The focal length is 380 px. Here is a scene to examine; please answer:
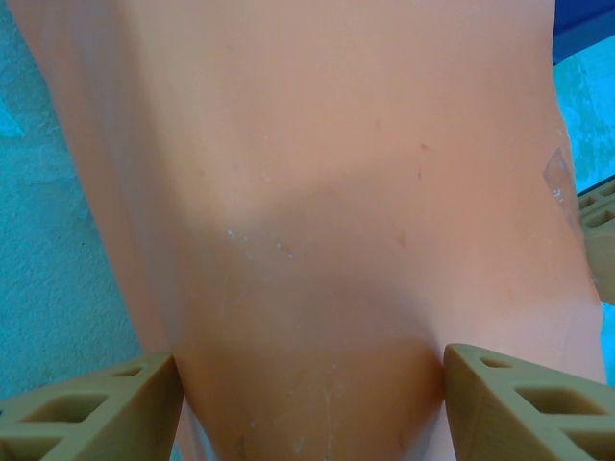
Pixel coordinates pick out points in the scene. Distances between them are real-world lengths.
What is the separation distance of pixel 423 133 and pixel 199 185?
6.0 cm

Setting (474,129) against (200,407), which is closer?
(200,407)

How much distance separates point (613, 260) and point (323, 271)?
12.9 cm

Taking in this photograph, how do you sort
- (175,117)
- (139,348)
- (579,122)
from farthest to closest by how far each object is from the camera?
(579,122) → (139,348) → (175,117)

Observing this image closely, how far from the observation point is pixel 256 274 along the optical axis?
67 mm

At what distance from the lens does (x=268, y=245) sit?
68 millimetres

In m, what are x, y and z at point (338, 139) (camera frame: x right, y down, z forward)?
(0.007, -0.019, 0.079)

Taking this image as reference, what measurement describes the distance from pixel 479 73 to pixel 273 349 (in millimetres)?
98

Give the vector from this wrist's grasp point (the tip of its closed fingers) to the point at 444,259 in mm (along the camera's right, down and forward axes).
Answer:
(35, -26, 3)

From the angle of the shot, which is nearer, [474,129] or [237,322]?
[237,322]

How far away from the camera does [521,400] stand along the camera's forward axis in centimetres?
6.5

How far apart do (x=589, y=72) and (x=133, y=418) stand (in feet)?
1.59

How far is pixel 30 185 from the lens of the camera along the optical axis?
0.327 feet

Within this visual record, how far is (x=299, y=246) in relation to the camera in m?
0.07

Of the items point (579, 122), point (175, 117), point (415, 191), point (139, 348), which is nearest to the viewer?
point (175, 117)

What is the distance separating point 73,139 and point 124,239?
0.100 feet

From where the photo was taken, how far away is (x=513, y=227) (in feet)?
0.38

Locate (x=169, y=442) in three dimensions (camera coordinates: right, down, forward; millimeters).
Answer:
(-32, 51, 89)

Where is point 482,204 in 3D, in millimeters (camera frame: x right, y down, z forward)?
(52, -7, 108)

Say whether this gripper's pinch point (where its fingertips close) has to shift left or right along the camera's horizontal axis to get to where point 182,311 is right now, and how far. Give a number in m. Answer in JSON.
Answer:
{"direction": "left", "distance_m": 0.024}

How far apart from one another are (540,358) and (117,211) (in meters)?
0.14

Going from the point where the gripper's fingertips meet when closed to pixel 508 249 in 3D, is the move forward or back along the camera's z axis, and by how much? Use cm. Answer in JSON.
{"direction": "forward", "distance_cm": 2.0}

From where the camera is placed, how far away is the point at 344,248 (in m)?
0.08

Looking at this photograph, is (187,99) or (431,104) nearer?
(187,99)

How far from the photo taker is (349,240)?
78 mm

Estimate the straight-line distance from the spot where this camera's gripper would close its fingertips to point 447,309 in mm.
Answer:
38

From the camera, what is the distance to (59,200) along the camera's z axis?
4.07 inches
